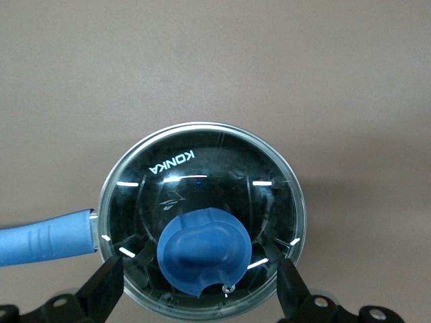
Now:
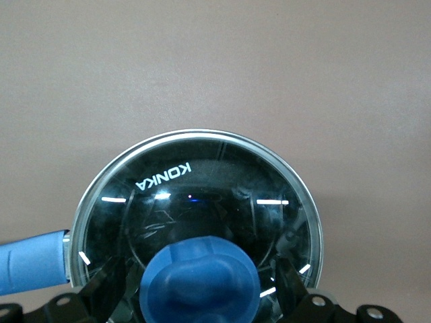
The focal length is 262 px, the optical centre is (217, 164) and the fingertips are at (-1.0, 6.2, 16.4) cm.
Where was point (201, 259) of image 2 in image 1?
[204, 226]
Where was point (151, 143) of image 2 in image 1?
[160, 135]
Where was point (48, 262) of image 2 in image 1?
[79, 234]
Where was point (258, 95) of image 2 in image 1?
[253, 88]
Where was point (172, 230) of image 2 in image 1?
[180, 205]
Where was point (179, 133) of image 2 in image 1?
[183, 126]
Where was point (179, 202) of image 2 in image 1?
[185, 183]
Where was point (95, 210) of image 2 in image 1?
[116, 191]
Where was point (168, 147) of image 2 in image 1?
[175, 137]
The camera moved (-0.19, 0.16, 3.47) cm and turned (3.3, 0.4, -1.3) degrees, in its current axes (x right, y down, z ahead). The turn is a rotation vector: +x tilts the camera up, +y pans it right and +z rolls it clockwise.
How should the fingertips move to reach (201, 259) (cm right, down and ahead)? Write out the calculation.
Match in image 1: (204, 226)
Lens distortion: small, but the shift is too small to rely on once the turn is undone
Depth ≈ 13.4 cm
Right of the camera = (x - centre x) · depth / focal length = (201 - 217) · 13.4 / 262 = -0.8 cm
Down from the camera = (y - centre y) · depth / focal length = (259 - 164) · 13.4 / 262 = 4.9 cm
From the fingertips = (right, down, depth) - fingertips = (-0.8, 4.9, 13.4) - (-1.0, 6.2, 16.4) = (0.2, -1.3, -3.0) cm
Between the fingers? maybe
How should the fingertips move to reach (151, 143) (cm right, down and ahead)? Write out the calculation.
Match in image 1: (160, 135)
Lens distortion: small
Without the rotation = (160, 135) rotated by (-3.3, -0.4, 1.3) degrees = (159, 149)
Disparity in x = 159 - 151 = 8 px, too small to triangulate
Depth ≈ 16.7 cm
Right of the camera = (x - centre x) · depth / focal length = (151 - 217) · 16.7 / 262 = -4.2 cm
Down from the camera = (y - centre y) · depth / focal length = (143 - 164) · 16.7 / 262 = -1.3 cm
From the fingertips = (right, down, depth) - fingertips = (-4.2, -1.3, 16.7) - (-1.0, 6.2, 16.4) = (-3.2, -7.5, 0.3) cm
Between the fingers? no
